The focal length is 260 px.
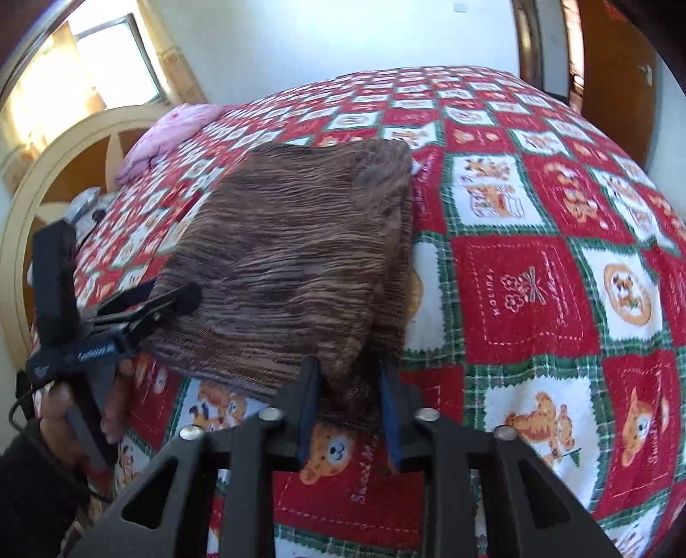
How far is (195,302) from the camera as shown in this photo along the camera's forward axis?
6.15 inches

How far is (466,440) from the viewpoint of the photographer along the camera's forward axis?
0.065 metres

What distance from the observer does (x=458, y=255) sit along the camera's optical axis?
6.29 inches

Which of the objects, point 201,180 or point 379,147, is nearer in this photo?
point 379,147

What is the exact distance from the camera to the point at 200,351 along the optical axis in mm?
142

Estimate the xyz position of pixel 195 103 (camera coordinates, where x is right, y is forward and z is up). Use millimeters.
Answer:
(-1064, 1264, 1352)

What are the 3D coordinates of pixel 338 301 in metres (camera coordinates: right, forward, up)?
(-0.004, 0.131, -0.003)

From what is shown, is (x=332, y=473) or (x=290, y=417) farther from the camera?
(x=332, y=473)

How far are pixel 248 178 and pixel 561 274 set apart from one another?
0.270 meters

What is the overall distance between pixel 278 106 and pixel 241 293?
0.796 meters

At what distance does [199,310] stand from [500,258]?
20.0 centimetres

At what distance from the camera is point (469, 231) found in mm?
171

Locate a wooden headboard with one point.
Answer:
[56,172]

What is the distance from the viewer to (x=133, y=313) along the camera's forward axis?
12.3 centimetres

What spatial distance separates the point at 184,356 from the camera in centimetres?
14.2

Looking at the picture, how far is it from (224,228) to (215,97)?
2281mm

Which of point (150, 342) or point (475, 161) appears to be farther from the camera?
point (475, 161)

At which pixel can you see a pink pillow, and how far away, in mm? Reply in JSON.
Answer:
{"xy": [172, 129], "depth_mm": 869}

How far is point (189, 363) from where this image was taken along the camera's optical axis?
140mm
